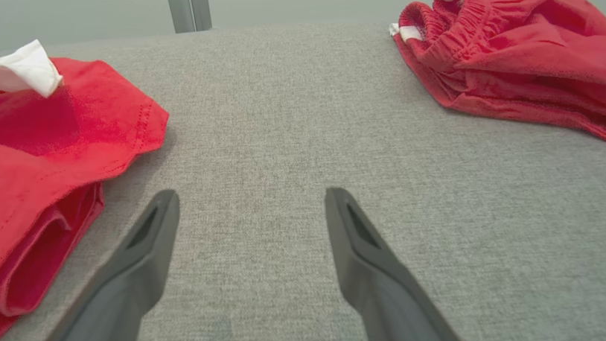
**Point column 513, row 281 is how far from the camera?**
around 16.0 centimetres

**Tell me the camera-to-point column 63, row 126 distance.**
around 19.2 centimetres

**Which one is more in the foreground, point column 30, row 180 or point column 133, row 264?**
point column 133, row 264

